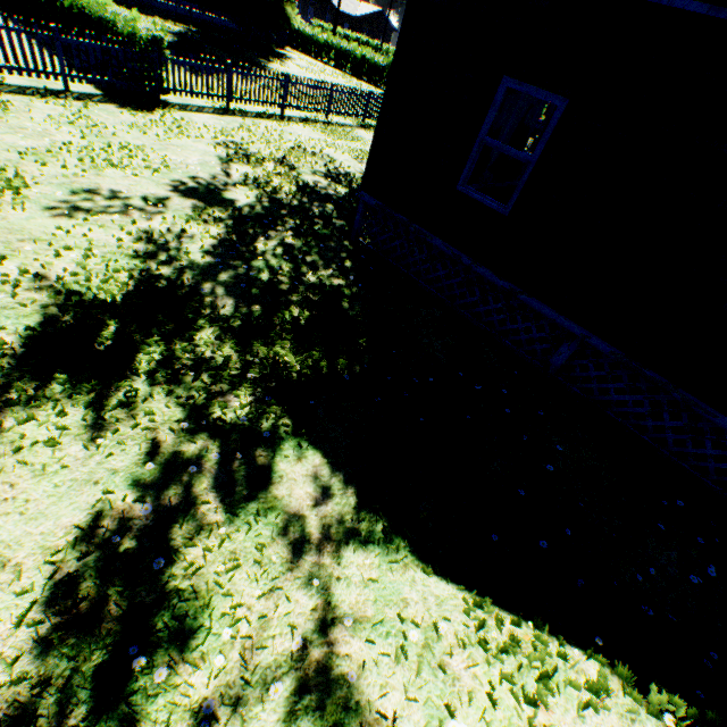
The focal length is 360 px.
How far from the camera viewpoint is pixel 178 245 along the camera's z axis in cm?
625

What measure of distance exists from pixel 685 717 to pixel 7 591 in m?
4.96

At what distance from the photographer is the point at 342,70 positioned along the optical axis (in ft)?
112

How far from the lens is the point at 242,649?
2695 millimetres

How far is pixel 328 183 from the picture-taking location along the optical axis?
1063 cm

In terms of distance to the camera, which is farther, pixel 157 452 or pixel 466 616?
pixel 157 452

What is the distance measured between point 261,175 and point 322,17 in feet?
284

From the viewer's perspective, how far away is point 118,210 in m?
6.54

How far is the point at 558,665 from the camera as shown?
2.76 metres

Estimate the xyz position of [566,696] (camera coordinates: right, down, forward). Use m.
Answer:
(1.46, 2.41, 2.62)

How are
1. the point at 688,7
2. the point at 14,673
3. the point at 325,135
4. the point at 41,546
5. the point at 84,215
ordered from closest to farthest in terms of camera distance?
the point at 14,673 < the point at 41,546 < the point at 688,7 < the point at 84,215 < the point at 325,135

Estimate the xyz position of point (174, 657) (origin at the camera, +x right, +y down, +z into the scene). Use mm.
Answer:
(-1335, 2073, 2566)

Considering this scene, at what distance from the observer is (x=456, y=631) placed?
2.85m

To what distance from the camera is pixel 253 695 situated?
254cm

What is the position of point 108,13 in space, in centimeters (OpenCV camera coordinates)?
(-806, -1108, 1149)

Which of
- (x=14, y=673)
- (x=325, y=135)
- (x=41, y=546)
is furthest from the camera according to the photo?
(x=325, y=135)

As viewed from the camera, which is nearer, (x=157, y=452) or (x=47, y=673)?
(x=47, y=673)

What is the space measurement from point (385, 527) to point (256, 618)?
1.36m

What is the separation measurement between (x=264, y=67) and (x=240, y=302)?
989 inches

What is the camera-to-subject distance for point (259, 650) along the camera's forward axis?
8.91ft

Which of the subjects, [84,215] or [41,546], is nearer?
[41,546]

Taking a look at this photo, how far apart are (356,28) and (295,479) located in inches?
3481

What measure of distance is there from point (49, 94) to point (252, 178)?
6.06m
